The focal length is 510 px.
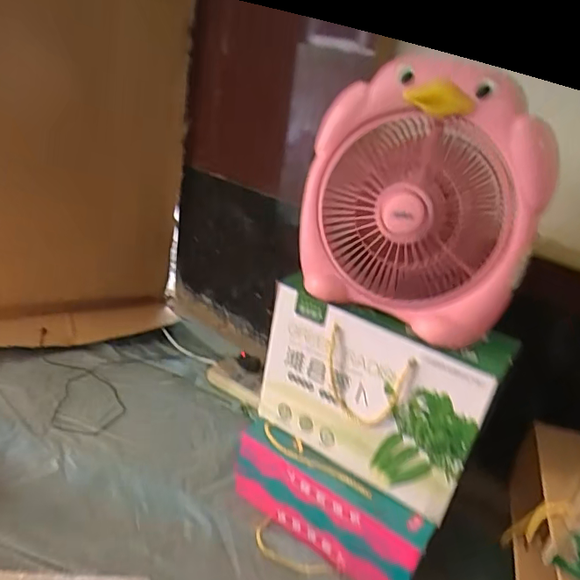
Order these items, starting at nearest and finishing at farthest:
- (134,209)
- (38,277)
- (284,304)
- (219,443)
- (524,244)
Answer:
(524,244) < (284,304) < (219,443) < (134,209) < (38,277)

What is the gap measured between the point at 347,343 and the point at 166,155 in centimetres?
44.8

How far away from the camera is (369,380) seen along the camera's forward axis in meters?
0.779

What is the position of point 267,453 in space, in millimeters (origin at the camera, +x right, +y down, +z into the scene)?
(-38, 277, 863)

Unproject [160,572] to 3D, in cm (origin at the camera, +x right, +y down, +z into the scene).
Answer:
(-19.2, 42.0, 75.8)

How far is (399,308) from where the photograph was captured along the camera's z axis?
0.747 meters

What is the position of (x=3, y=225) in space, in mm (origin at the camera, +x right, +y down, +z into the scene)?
(-643, -145, 1146)

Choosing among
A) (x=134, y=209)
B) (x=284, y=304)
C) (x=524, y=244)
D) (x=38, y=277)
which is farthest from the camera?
(x=38, y=277)

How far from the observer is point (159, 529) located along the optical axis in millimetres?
826

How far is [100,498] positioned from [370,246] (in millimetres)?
630

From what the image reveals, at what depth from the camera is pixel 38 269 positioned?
1281 mm

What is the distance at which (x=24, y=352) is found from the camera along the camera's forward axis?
1.208 metres

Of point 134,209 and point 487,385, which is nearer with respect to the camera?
point 487,385

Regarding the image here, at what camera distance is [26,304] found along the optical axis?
1.325 metres

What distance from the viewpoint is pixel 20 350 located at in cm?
120.0

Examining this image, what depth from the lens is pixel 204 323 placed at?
139.8 centimetres

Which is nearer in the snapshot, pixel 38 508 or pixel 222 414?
pixel 38 508

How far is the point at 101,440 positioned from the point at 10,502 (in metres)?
0.208

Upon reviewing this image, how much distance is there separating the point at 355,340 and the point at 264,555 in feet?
1.258

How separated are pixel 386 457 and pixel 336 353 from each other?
0.179 metres

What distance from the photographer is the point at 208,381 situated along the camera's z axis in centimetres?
120.5

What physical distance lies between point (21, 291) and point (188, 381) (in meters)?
0.508

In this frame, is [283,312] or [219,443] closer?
[283,312]
